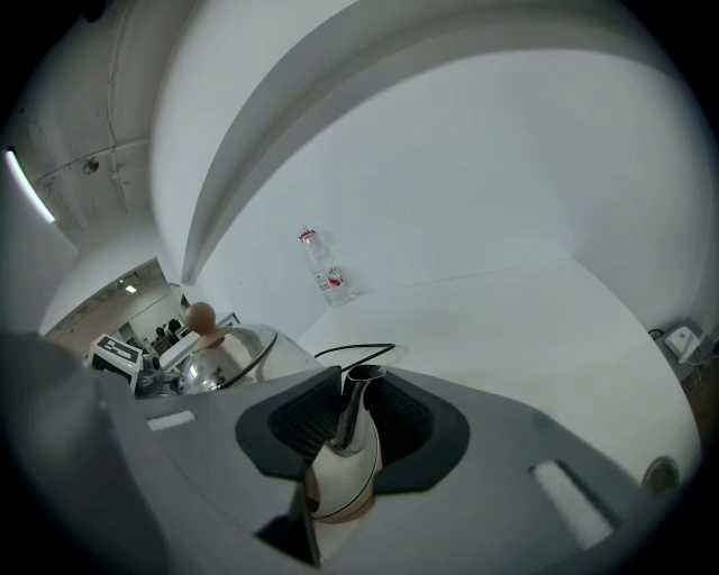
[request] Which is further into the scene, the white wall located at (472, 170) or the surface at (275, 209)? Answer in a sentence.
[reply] Between the white wall located at (472, 170) and the surface at (275, 209), the more distant from the lens is the surface at (275, 209).
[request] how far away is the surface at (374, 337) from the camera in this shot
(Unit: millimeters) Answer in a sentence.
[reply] From the lens, the surface at (374, 337) is about 410 millimeters away.
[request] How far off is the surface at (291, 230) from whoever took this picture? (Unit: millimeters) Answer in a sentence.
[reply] The estimated depth of the surface at (291, 230) from the camera is 658 millimeters.
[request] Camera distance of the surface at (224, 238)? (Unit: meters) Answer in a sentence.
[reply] The camera sees the surface at (224, 238) at a depth of 0.939 meters.
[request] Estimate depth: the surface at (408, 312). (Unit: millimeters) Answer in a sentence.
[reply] In camera coordinates, the surface at (408, 312) has a depth of 438 millimeters.
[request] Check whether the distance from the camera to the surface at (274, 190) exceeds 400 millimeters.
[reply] yes
